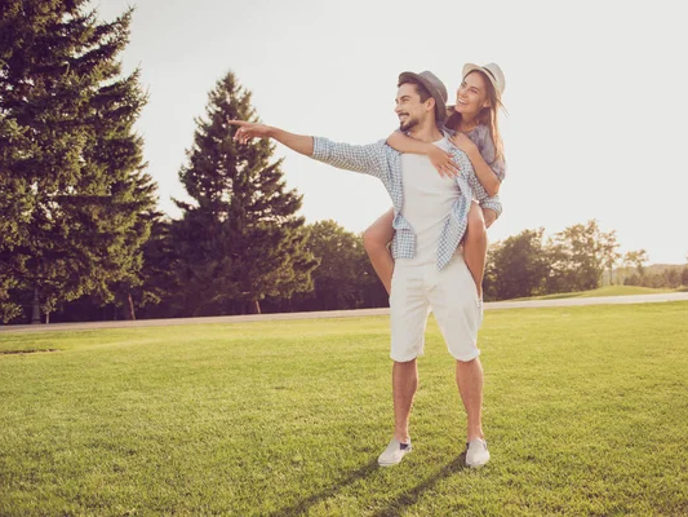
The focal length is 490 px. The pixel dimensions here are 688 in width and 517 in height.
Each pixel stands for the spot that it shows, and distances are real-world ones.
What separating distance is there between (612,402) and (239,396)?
10.8 feet

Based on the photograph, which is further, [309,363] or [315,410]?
[309,363]

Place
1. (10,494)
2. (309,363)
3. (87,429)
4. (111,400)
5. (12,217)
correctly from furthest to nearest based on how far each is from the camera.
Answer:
1. (12,217)
2. (309,363)
3. (111,400)
4. (87,429)
5. (10,494)

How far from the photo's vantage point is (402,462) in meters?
2.83

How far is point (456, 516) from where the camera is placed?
2.17 m

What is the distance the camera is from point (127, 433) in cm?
364

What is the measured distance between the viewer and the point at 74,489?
2675 mm

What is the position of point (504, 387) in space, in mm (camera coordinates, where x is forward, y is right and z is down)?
(4689, 1546, 1239)

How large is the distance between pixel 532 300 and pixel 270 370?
22978 mm

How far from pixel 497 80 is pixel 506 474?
2307 millimetres

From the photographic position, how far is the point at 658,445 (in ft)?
9.59

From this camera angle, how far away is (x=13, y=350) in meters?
11.4

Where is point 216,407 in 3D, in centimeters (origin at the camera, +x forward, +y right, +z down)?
(428, -110, 129)

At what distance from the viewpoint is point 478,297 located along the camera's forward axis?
296 cm

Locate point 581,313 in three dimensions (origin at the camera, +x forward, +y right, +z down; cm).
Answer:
(1680, 826, 191)

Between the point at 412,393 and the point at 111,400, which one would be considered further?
the point at 111,400

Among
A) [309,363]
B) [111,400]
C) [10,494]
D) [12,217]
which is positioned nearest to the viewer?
[10,494]

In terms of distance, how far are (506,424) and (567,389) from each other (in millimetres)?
1359

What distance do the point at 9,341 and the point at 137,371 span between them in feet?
29.5

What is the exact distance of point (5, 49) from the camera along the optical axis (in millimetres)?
10635

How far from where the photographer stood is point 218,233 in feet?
95.1

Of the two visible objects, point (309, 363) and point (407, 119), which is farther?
point (309, 363)

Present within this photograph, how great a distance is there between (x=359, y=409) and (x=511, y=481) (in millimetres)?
1694
